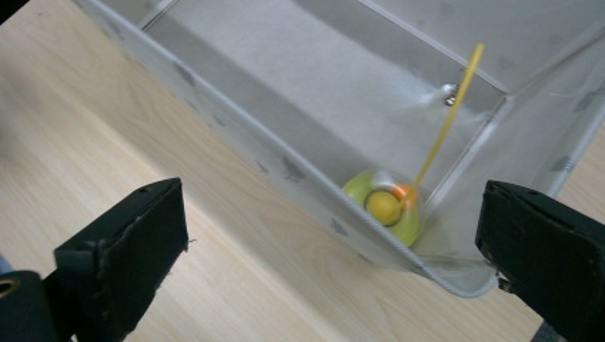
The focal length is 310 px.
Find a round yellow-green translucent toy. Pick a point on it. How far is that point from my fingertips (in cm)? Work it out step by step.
Where the fingertips would meet: at (326, 188), depth ≈ 11.2 cm
Round yellow-green translucent toy: at (374, 190), depth ≈ 31.5 cm
Ahead = object depth - fingertip depth = 31.5 - 11.2 = 20.3 cm
Right of the fingertips ≈ 6.5 cm
Down from the fingertips ≈ 1.3 cm
Distance = sqrt(ahead^2 + right^2 + down^2) = sqrt(20.3^2 + 6.5^2 + 1.3^2) = 21.4 cm
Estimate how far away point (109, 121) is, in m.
0.413
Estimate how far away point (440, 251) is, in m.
0.247
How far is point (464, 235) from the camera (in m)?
0.228
